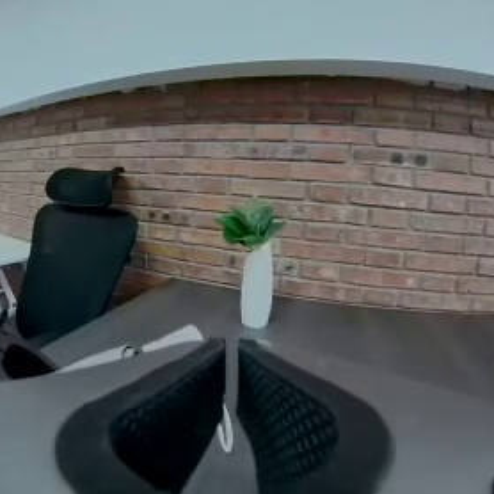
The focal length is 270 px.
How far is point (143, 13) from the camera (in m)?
0.780
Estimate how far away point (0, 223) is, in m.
1.297
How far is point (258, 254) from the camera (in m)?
0.596
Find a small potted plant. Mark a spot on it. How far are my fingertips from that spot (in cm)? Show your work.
Where the fingertips would meet: pixel (213, 336), depth ≈ 10.7 cm
Small potted plant: pixel (251, 224), depth ≈ 58.0 cm
Ahead = object depth - fingertip depth = 58.0 - 10.7 = 47.3 cm
Right of the fingertips ≈ 5.3 cm
Down from the fingertips ≈ -2.1 cm
Straight-line distance = sqrt(ahead^2 + right^2 + down^2) = sqrt(47.3^2 + 5.3^2 + (-2.1)^2) = 47.6 cm
